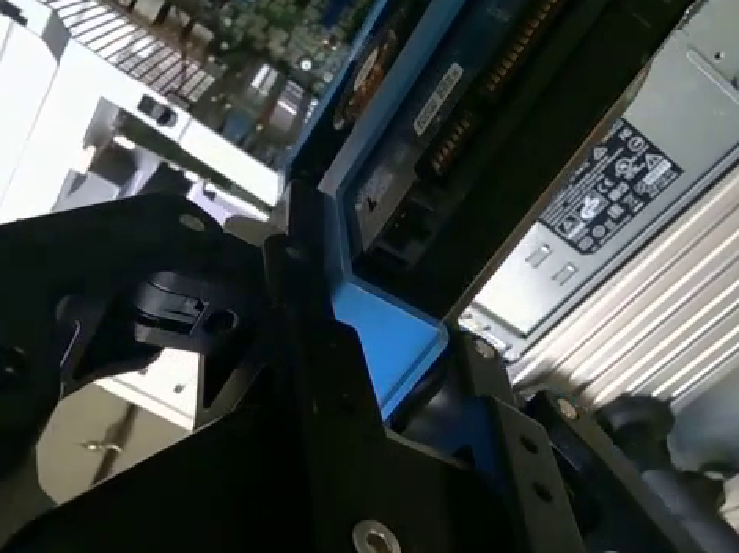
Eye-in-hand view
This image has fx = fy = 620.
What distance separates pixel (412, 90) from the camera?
Depth: 14.1 centimetres.

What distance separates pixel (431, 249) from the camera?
Depth: 12.4 centimetres.

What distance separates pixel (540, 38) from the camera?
Depth: 11.3 centimetres.

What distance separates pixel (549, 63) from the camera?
Depth: 11.2 centimetres.

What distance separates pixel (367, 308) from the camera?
Depth: 11.6 centimetres.

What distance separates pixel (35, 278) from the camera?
Depth: 7.9 centimetres.

